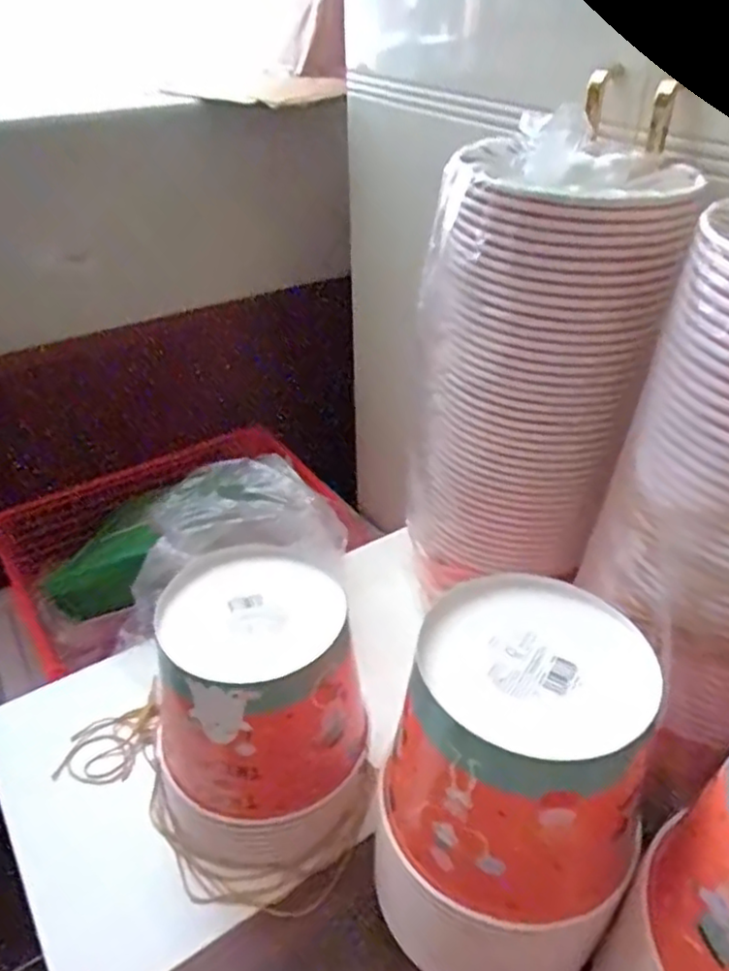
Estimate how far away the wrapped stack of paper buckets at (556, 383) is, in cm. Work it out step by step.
Edges: (588, 119), (431, 599)
Real span ≈ 41.4 cm
Apparent span = √((588 − 431)² + (599 − 119)²) = 505 px
Focal length ≈ 690 px
Depth = focal length × real span ÷ apparent span = 690 × 41.4 ÷ 505 = 56.6 cm
